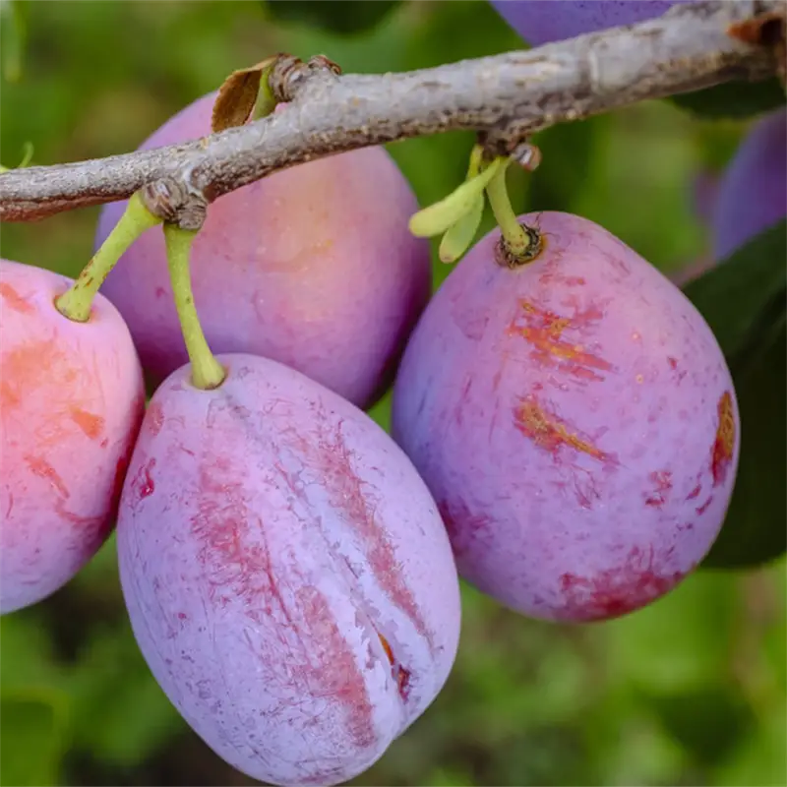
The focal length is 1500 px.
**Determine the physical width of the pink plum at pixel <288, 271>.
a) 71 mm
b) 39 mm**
b

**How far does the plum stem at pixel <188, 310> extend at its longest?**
19 mm

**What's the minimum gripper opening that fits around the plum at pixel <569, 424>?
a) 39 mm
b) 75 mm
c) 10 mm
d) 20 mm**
a

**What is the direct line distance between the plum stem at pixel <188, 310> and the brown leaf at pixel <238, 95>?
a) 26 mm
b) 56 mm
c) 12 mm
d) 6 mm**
a

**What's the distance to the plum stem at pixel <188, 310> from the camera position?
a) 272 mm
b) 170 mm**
b

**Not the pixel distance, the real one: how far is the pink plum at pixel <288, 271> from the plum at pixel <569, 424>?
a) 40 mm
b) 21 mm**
a

